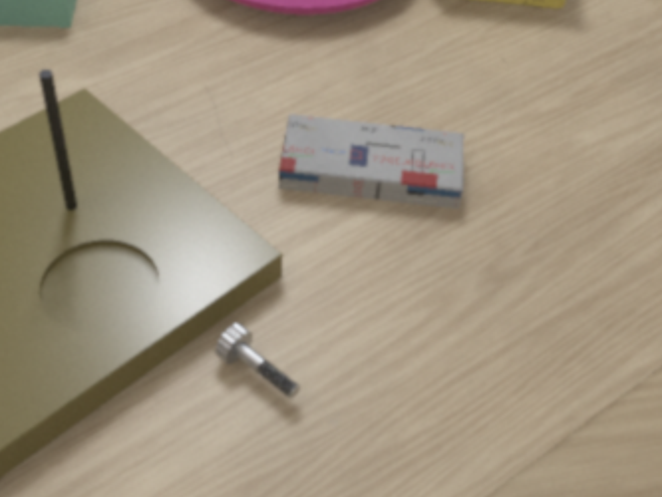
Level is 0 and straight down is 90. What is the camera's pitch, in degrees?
50°.
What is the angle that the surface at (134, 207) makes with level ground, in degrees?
0°.
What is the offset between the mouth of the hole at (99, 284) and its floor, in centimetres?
0.3 centimeters.
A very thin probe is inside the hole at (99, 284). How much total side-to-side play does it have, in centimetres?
4.3 centimeters.
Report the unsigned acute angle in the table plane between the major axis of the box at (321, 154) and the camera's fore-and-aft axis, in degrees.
88°.
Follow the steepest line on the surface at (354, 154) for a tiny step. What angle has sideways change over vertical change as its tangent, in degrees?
90°.
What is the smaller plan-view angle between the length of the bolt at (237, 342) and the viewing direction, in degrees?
53°.
